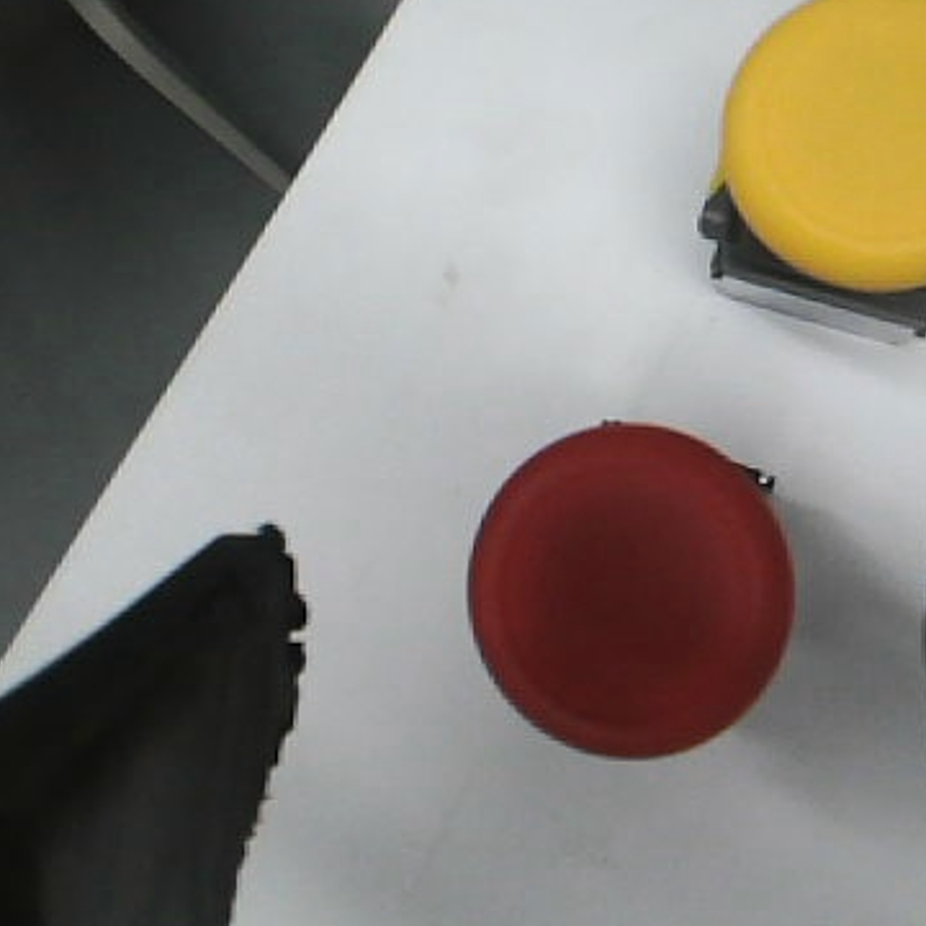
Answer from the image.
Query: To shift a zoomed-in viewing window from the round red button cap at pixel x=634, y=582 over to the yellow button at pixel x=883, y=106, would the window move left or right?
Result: right
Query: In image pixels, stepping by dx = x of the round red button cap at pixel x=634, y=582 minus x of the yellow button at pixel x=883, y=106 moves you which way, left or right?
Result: left
